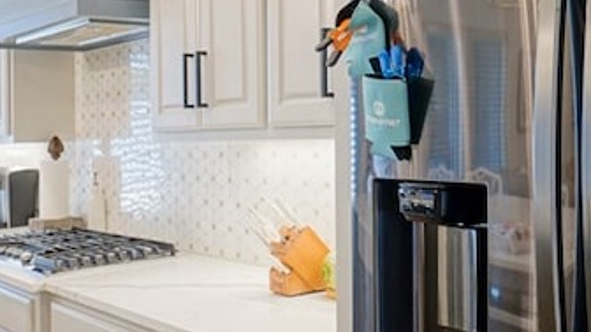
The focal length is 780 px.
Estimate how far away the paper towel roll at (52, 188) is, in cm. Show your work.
Endpoints: (51, 158), (51, 220)
True span: about 28.1 cm
Span in the image = 220 - 158 = 62 px
Distance = focal length * true span / span in the image = 780 * 28.1 / 62 = 353.5 cm
